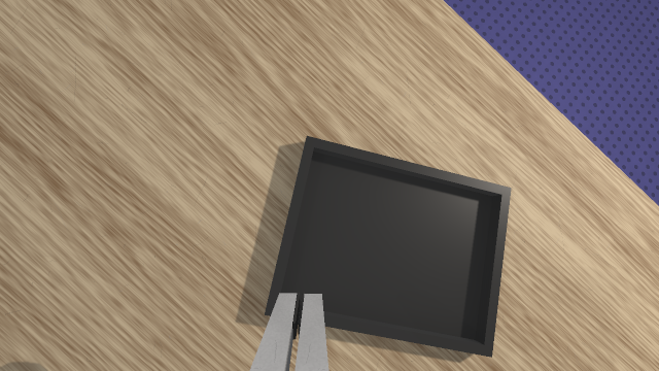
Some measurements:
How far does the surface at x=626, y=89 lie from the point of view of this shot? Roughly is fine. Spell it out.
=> one hundred thirteen centimetres
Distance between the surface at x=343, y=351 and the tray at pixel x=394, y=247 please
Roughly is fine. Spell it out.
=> eight centimetres
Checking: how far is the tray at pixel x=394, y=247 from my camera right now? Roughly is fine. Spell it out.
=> twenty-four centimetres
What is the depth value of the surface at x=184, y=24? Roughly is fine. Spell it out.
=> twenty-four centimetres
